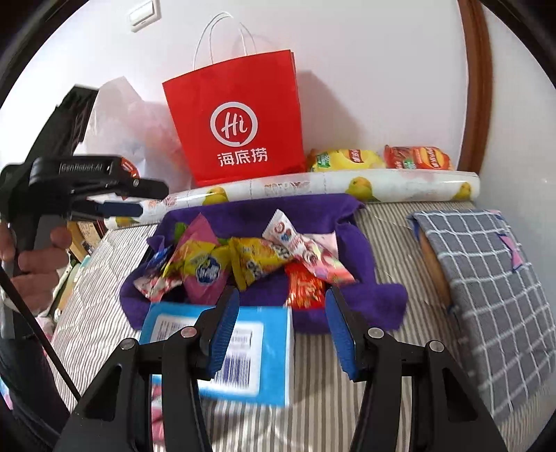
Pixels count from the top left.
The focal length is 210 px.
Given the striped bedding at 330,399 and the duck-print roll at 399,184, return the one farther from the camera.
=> duck-print roll
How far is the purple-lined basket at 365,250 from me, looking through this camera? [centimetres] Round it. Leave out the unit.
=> 25
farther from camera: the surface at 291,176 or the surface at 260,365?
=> surface at 291,176
